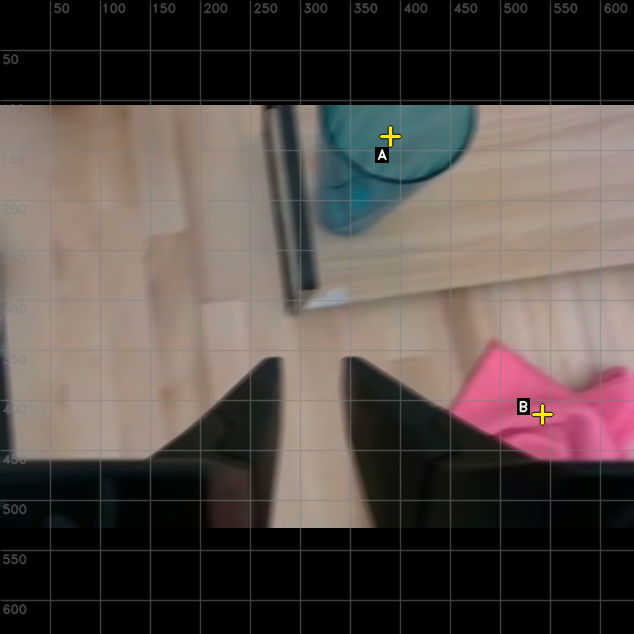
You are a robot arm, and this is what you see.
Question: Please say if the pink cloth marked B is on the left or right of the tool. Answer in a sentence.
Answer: It's right for the pink cloth marked B.

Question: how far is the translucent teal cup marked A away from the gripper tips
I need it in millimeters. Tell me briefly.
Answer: About 266 millimetres.

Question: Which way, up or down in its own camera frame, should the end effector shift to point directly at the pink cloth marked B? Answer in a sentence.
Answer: Shift down.

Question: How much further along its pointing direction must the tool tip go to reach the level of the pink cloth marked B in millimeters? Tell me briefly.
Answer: About 239 millimetres, forward only.

